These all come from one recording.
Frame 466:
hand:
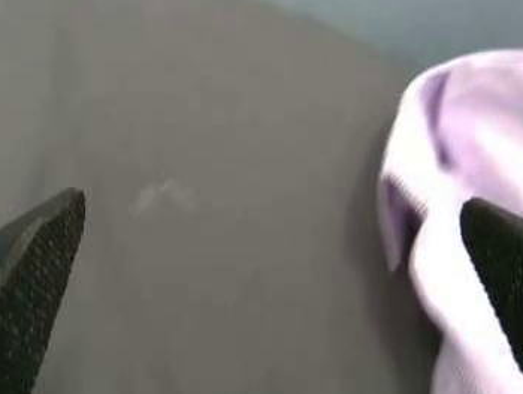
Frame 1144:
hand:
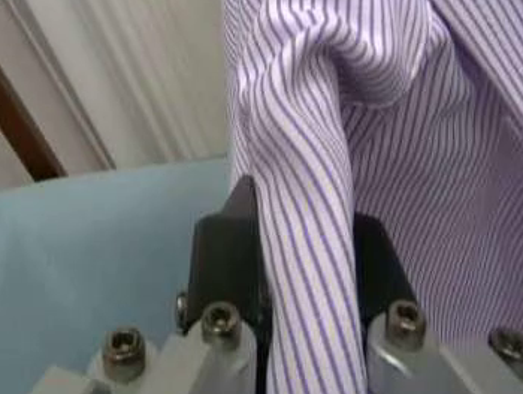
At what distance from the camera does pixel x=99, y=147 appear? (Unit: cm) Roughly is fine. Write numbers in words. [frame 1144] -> One hundred twenty-five centimetres.
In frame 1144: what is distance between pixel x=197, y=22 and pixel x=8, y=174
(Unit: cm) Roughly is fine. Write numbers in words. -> Fifty-three centimetres.
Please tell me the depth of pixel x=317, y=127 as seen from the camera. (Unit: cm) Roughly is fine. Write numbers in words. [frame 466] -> Thirty-four centimetres.
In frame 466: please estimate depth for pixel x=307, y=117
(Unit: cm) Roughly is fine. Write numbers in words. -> Thirty-four centimetres.
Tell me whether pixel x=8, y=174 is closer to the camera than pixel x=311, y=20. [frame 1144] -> Nope.
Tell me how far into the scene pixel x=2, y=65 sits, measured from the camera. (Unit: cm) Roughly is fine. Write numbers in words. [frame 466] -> Twenty-four centimetres.
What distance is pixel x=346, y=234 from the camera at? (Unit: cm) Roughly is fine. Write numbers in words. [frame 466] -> Twenty-nine centimetres.
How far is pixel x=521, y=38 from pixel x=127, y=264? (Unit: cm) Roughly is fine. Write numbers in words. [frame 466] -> Fifty-two centimetres.
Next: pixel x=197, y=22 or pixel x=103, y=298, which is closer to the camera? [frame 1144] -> Pixel x=103, y=298.
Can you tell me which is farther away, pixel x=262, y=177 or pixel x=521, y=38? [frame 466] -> Pixel x=521, y=38.
